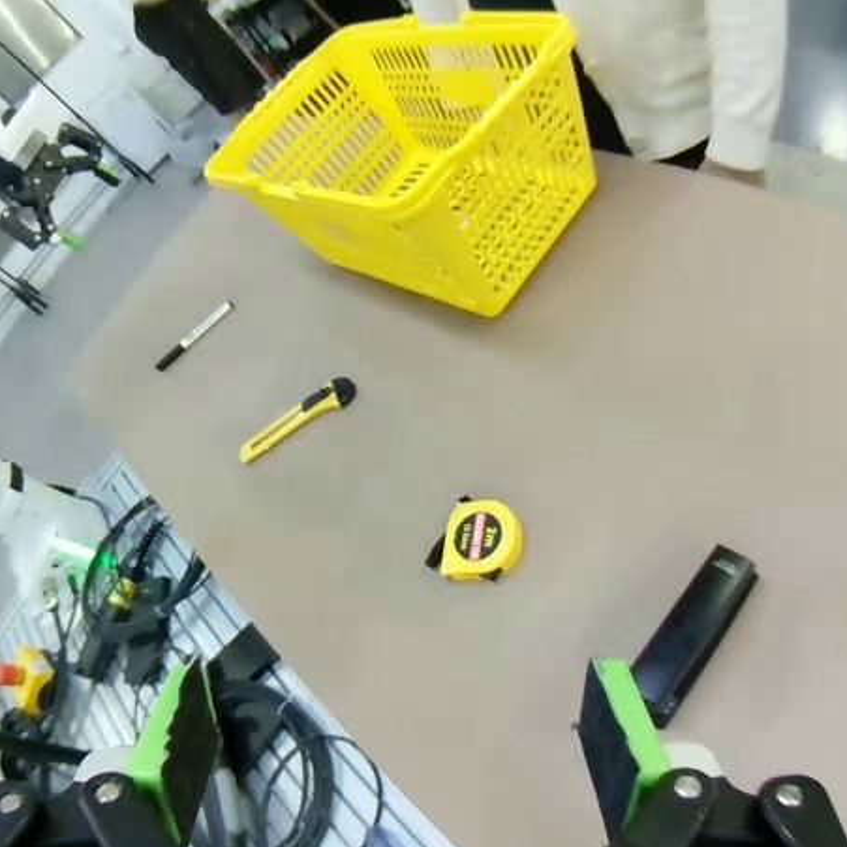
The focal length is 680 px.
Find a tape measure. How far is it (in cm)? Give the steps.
Location: (477, 545)
Edge pixels: (462, 579), (501, 504)
Apparent size = √((501 − 462)² + (579 − 504)²) = 85 px
Physical size ≈ 6.3 cm
Depth = focal length × physical size ÷ apparent size = 680 × 6.3 ÷ 85 = 50.4 cm
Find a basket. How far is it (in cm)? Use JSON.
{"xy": [440, 183], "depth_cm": 45.5}
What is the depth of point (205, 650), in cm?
82.1
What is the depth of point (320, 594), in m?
0.581
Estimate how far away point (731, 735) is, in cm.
36.5
